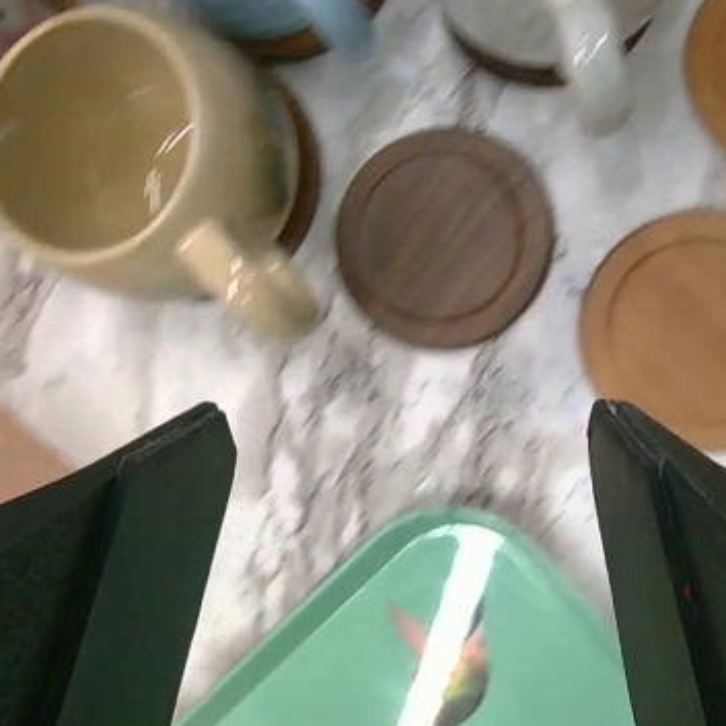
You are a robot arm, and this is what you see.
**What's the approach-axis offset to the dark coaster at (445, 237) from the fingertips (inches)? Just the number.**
5.9

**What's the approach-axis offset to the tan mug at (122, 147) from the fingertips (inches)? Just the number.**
7.0

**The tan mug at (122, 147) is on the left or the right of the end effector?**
left

